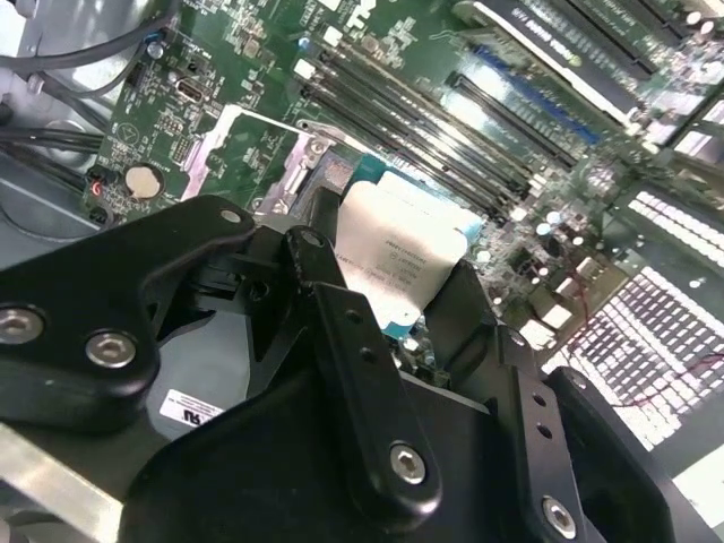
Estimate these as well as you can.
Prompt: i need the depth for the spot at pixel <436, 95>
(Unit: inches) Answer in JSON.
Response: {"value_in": 10.0}

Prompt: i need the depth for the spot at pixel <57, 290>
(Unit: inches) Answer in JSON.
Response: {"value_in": 2.5}

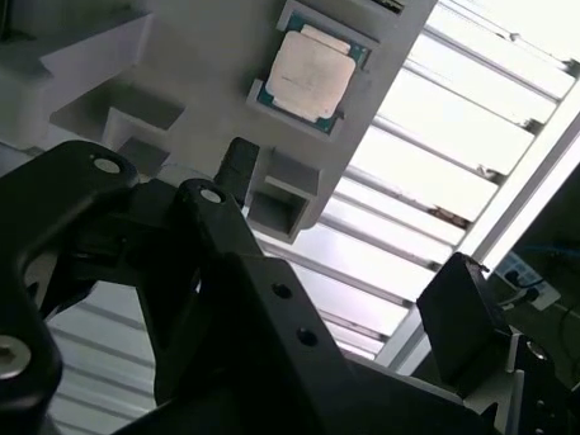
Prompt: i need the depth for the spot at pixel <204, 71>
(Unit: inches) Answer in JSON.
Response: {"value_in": 12.1}

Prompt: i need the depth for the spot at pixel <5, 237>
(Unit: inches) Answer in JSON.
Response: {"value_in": 2.9}

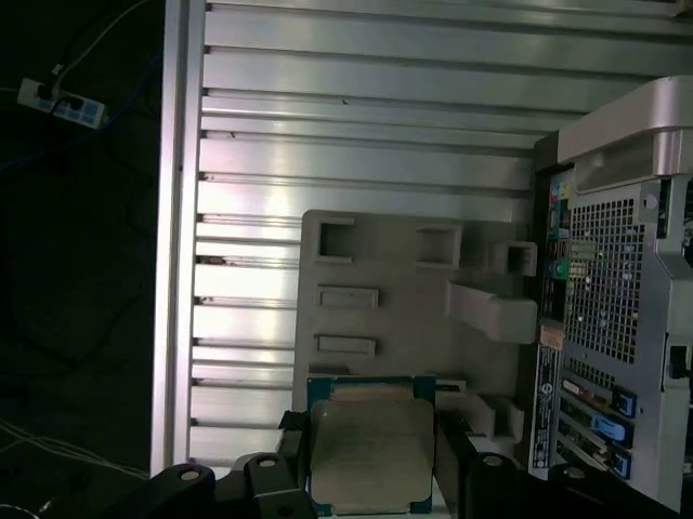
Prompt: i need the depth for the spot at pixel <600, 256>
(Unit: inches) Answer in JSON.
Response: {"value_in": 12.6}

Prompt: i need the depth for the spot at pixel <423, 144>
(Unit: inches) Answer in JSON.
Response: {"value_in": 16.0}

